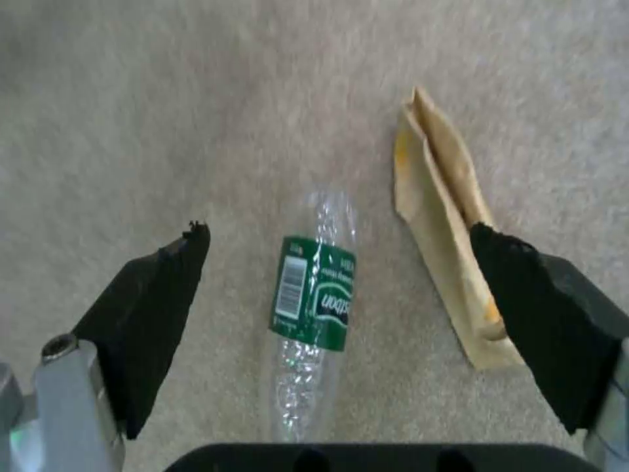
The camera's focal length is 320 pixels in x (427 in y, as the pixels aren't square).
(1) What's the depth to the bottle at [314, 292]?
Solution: That's 22 cm.
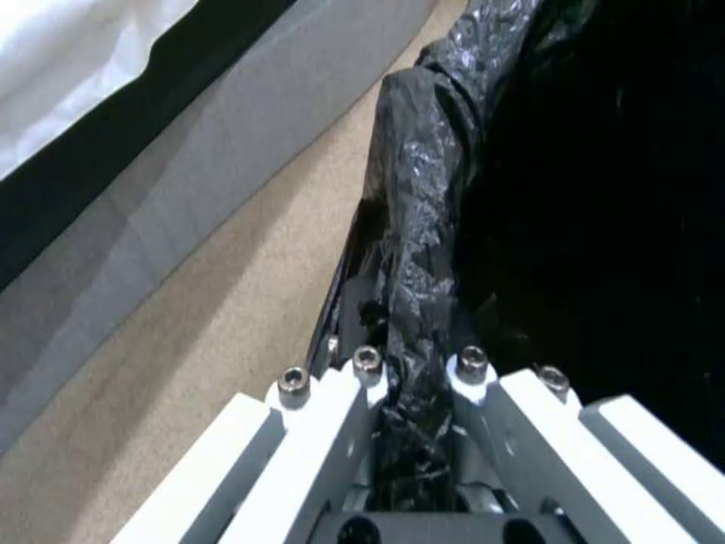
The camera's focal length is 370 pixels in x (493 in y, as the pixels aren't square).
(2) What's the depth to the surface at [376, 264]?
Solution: That's 12 cm.
